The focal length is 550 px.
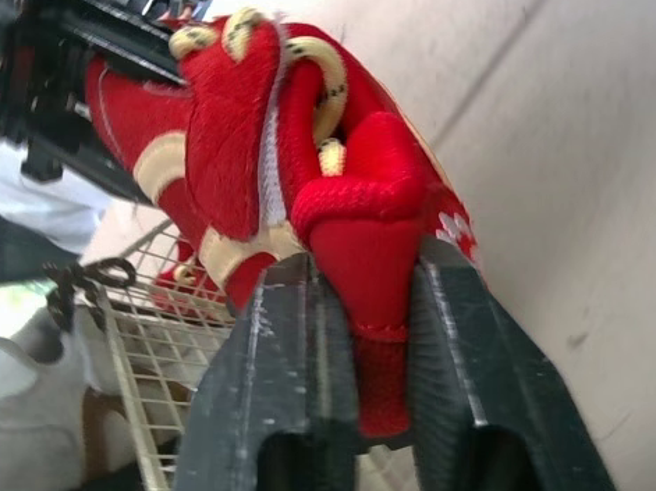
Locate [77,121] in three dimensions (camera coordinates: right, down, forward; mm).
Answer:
(-76, -38, 162)

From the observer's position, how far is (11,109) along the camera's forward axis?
0.153 metres

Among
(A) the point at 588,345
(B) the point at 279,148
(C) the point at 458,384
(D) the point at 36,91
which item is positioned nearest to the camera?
(C) the point at 458,384

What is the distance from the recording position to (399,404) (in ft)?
0.274

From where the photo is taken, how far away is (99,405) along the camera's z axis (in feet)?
0.645

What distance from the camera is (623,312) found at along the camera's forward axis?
0.207m

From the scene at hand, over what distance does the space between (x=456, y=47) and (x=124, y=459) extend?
266mm

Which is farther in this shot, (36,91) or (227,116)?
(36,91)

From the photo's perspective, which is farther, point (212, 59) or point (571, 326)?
point (571, 326)

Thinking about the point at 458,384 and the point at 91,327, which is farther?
the point at 91,327

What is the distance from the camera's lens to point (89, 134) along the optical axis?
0.164m

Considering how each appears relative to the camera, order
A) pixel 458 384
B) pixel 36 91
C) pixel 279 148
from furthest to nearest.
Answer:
pixel 36 91 > pixel 279 148 > pixel 458 384

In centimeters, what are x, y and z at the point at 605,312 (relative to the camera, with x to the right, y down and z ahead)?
(10.5, 2.5, 21.2)

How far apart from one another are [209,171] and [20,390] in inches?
4.98

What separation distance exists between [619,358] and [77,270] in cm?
22.1

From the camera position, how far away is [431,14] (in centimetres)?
33.5

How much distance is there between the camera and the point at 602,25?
0.806 feet

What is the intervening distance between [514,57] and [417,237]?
237mm

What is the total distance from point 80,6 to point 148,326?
0.508ft

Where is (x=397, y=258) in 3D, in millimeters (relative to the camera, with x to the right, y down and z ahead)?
(9, 2, 75)

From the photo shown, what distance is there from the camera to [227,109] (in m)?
0.099

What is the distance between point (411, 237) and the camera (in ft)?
0.245

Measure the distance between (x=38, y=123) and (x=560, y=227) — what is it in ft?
0.662
